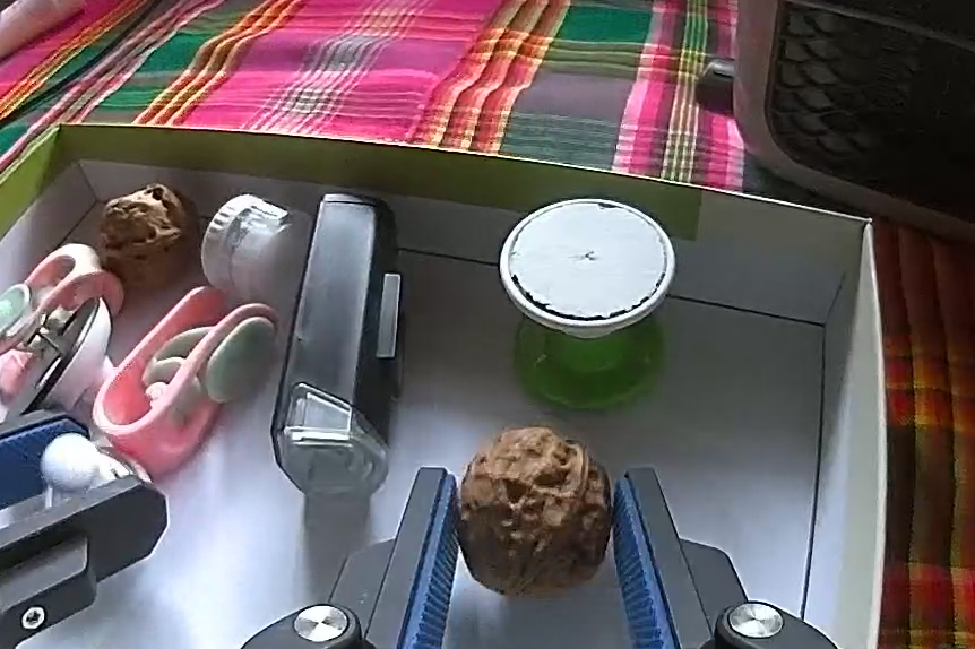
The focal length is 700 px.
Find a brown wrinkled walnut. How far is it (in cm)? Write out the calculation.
Position in the image: (531, 493)
Edges: (534, 427), (534, 594)
Size in pixels = 594 - 427 = 167 px
True size ≈ 2.9 cm
Depth = focal length · true size / size in pixels = 700 · 2.9 / 167 = 12.2 cm
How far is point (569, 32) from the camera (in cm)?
26.6
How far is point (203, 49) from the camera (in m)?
0.28
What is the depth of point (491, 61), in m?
0.25
